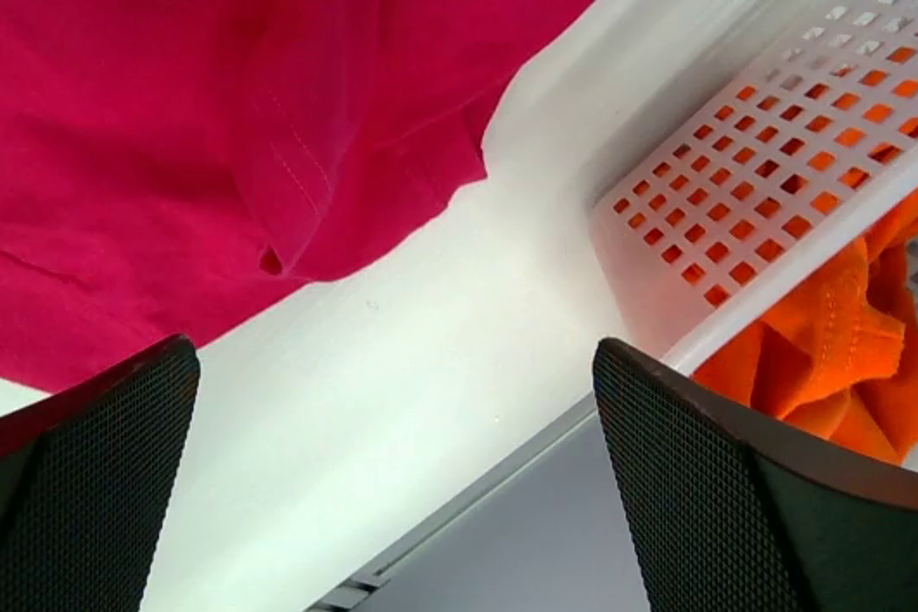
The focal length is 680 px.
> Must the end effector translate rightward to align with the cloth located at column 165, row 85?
no
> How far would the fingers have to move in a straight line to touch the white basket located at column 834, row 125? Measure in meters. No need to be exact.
About 0.17 meters straight-line.
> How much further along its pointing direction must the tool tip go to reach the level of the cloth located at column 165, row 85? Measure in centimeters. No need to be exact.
Roughly 9 centimeters ahead of the tips.
